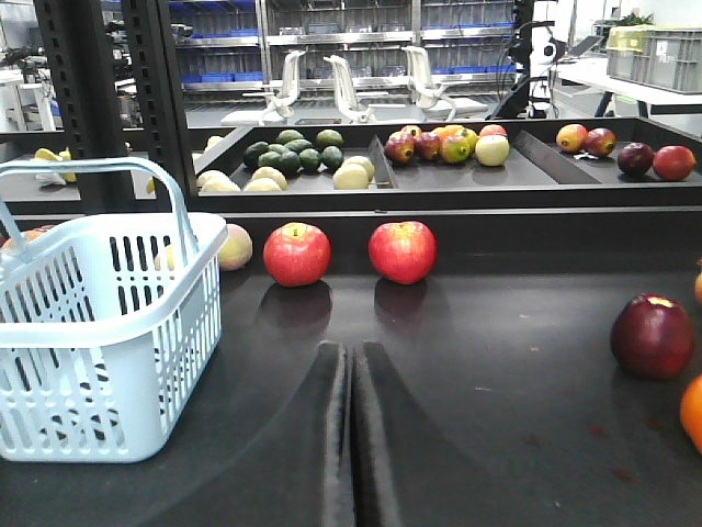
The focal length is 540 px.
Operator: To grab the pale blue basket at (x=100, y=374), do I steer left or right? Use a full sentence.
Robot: Aligning the TCP with the pale blue basket at (x=100, y=374) requires a shift to the left.
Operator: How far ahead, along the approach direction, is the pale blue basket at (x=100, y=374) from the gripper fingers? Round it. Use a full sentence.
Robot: The pale blue basket at (x=100, y=374) lies ahead of the gripper tips, along the gripper axis, by 27 centimeters.
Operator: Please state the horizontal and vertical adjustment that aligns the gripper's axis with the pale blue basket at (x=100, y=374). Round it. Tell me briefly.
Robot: Move the gripper 19 centimeters left and 18 centimeters down.
